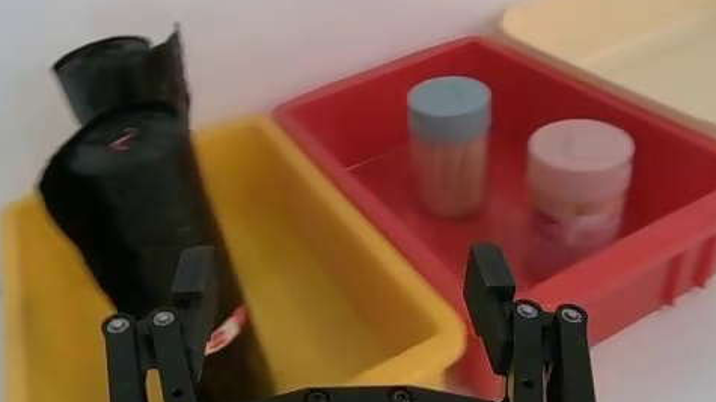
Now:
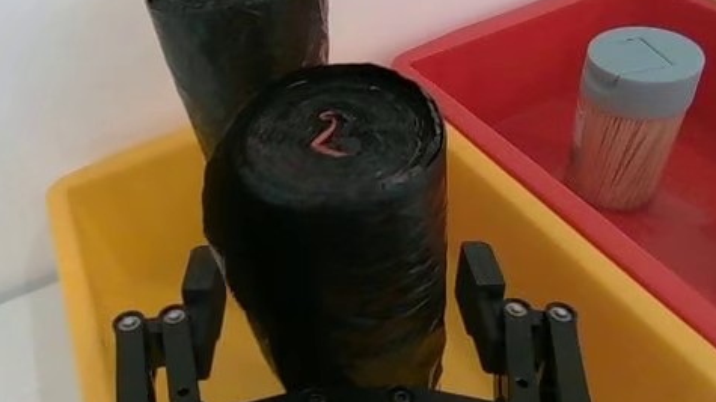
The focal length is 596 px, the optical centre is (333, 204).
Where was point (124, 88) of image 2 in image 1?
[47, 137]
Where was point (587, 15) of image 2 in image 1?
[433, 71]
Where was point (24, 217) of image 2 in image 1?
out of view
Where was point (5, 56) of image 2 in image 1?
out of view
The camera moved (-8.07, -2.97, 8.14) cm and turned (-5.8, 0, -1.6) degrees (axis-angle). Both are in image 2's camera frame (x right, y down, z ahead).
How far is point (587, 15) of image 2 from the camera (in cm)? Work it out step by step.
Same point in image 1: (433, 71)
Lens distortion: small
Without the rotation = (433, 71) rotated by (5.8, 0, 1.6) degrees = (440, 9)
Parallax in x = 440 − 587 = -147 px
Pixels from centre = 440 − 333 = 107 px
Depth = (focal length × move right − pixels from centre × move ahead) / parallax = (596 × (-8.07) − 107 × 8.14) / (-147) = (-4809.72 − 870.98) / (-147) = -5680.7 / (-147) = 38.6 cm
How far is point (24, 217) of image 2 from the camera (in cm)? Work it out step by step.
Same point in image 1: out of view, so can't triangulate
Depth by eye ≈ 31.9 cm
